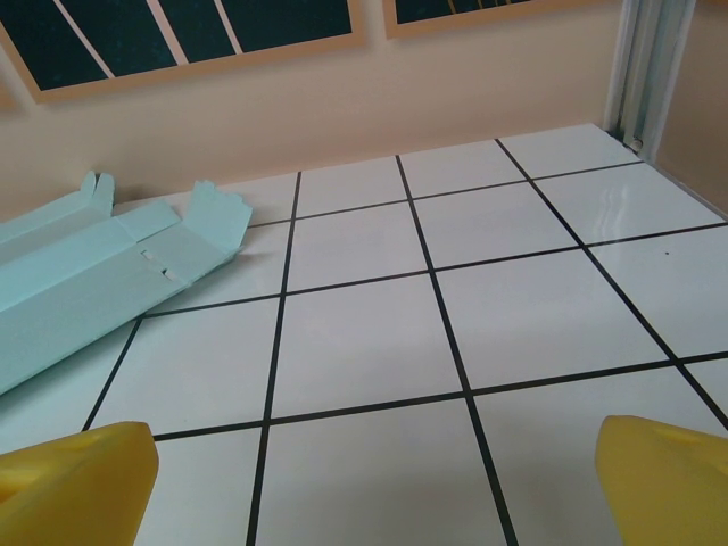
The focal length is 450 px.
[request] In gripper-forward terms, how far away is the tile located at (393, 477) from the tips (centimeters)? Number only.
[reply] 6.4
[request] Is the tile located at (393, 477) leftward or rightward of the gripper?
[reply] right
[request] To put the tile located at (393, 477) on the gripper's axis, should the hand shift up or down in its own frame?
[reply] down
